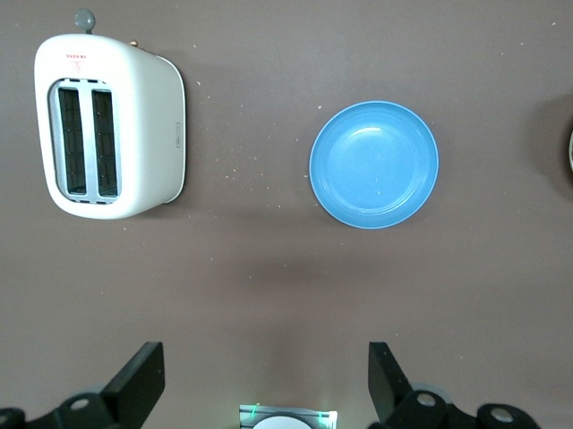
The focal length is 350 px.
Q1. Is the blue plate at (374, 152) sitting left or right of the fingertips?
A1. Right.

Q2. In the direction the gripper is pointing, how far off is the blue plate?
A2. About 15.7 inches along the axis.

Q3. Compute the up-down displacement of the blue plate from the gripper's pointing axis in the gripper's own frame.
A3. Moving 5.2 inches up aligns it.

